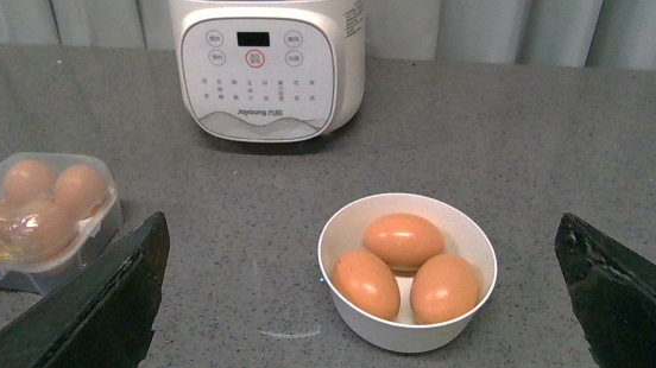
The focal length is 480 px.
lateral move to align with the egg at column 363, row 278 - Right by 2cm
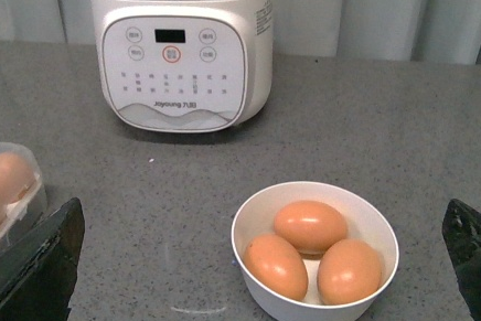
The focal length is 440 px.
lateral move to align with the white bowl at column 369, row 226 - Right by 11cm
